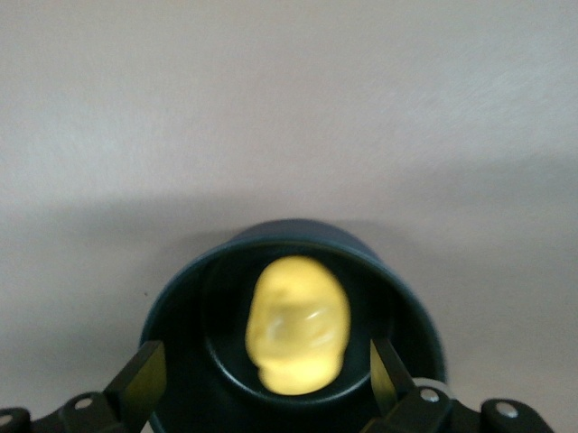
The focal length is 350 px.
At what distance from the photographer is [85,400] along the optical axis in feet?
0.34

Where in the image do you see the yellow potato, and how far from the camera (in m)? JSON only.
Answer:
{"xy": [298, 326], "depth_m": 0.222}

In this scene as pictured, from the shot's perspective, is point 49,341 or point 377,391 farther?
point 49,341

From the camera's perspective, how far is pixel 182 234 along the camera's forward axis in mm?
271

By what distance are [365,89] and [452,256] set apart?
13.7 cm

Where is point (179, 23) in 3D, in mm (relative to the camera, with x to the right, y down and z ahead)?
(-80, -140, 248)

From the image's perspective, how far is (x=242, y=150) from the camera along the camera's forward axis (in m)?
0.26

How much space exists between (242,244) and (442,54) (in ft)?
0.61

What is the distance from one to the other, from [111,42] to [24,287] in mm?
211

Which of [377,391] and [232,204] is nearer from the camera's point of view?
[377,391]

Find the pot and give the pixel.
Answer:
(180, 298)

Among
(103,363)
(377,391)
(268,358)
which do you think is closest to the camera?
(377,391)

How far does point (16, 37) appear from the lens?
258 mm

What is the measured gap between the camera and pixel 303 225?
0.826 feet

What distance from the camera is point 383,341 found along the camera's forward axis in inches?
5.58

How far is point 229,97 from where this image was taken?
253mm

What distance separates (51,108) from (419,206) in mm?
286

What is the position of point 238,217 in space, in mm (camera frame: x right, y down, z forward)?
(-40, 0, 265)

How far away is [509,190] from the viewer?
0.25 m
